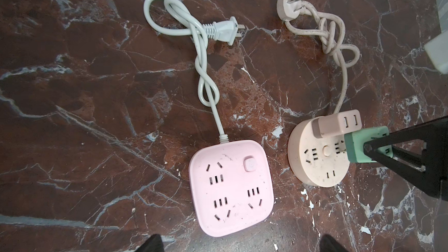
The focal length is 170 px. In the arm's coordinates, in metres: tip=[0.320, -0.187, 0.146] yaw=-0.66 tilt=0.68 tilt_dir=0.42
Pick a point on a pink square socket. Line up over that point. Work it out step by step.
Pink square socket: pixel (231, 188)
Going straight down, the gripper lands at: (206, 207)
Offset right in the picture ≈ 0.029 m
Offset up in the picture ≈ 0.019 m
Picture right, in the arm's axes = (cos(yaw), sin(yaw)) = (cos(-0.66), sin(-0.66)) = (0.790, -0.613)
Picture up, in the arm's axes = (-sin(yaw), cos(yaw)) = (0.613, 0.790)
Move = offset right · picture right + offset up · picture up = 0.029 · (0.790, -0.613) + 0.019 · (0.613, 0.790) = (0.035, -0.003) m
Target = tip + move = (0.320, -0.187) + (0.035, -0.003) = (0.355, -0.190) m
Length of the move = √(0.035² + (-0.003)²) = 0.035 m
Lined up before moving (within 0.02 m)? 0.035 ≥ 0.02, so no
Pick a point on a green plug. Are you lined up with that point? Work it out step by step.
Green plug: pixel (358, 147)
Going straight down, the gripper lands at: (206, 207)
Offset right in the picture ≈ 0.195 m
Offset up in the picture ≈ 0.065 m
Picture right, in the arm's axes = (cos(yaw), sin(yaw)) = (cos(-0.66), sin(-0.66)) = (0.790, -0.613)
Picture up, in the arm's axes = (-sin(yaw), cos(yaw)) = (0.613, 0.790)
Move = offset right · picture right + offset up · picture up = 0.195 · (0.790, -0.613) + 0.065 · (0.613, 0.790) = (0.194, -0.068) m
Target = tip + move = (0.320, -0.187) + (0.194, -0.068) = (0.514, -0.255) m
Length of the move = √(0.194² + (-0.068)²) = 0.206 m
Lined up (within 0.02 m)? 0.206 ≥ 0.02, so no
